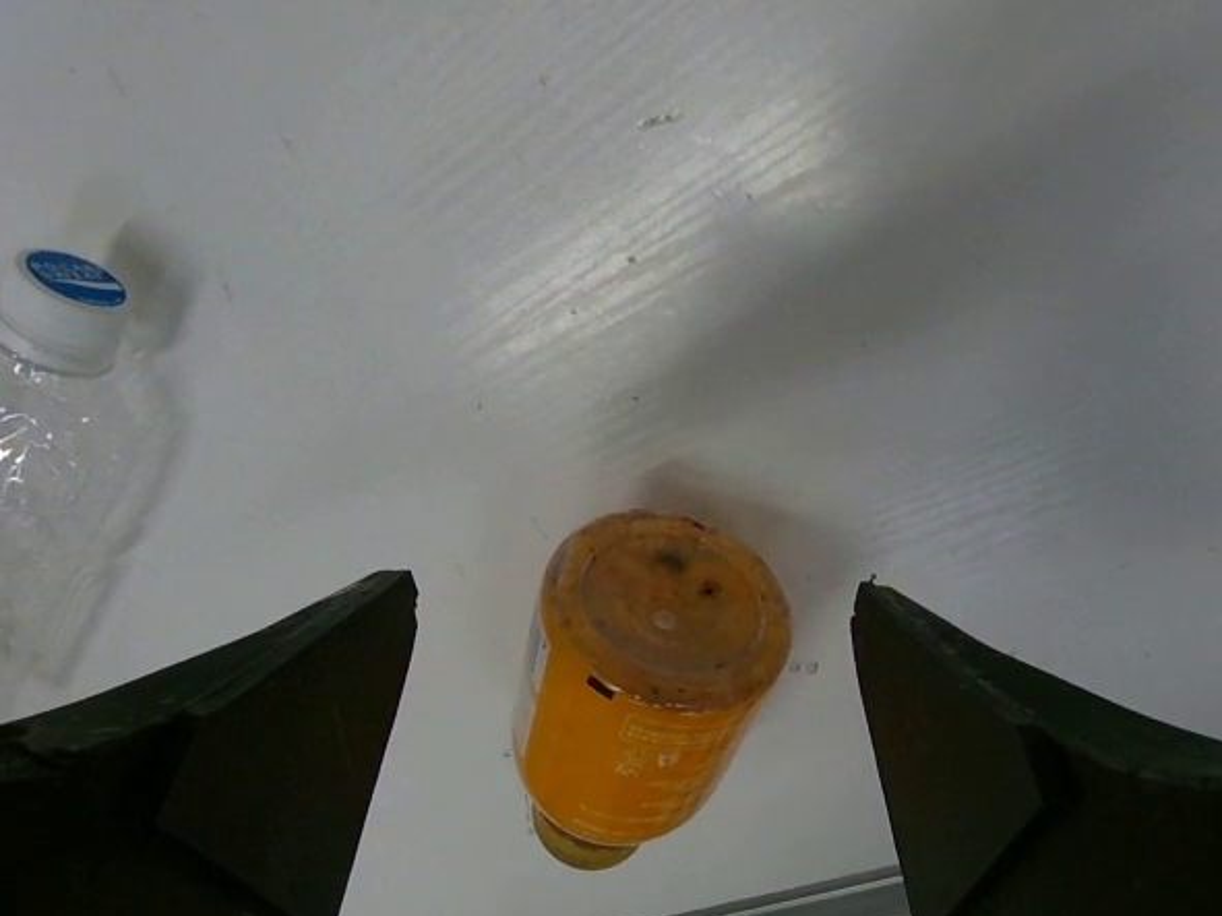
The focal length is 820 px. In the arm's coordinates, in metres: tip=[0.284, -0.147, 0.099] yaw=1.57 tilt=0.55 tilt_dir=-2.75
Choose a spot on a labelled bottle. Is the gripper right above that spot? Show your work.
Labelled bottle: at (658, 642)
Where the gripper would land: (713, 449)
Offset right in the image ≈ -0.002 m
Offset up in the image ≈ -0.029 m
Image right, in the arm's axes = (cos(yaw), sin(yaw)) = (cos(1.57), sin(1.57)) = (0.001, 1.000)
Image up, in the arm's axes = (-sin(yaw), cos(yaw)) = (-1.000, 0.001)
Move = offset right · image right + offset up · image up = -0.002 · (0.001, 1.000) + (-0.029) · (-1.000, 0.001) = (0.029, -0.002) m
Goal = tip + move = (0.284, -0.147) + (0.029, -0.002) = (0.313, -0.149) m
Distance to move = √(0.029² + (-0.002)²) = 0.029 m
Lined up (within 0.02 m)? 0.029 ≥ 0.02, so no
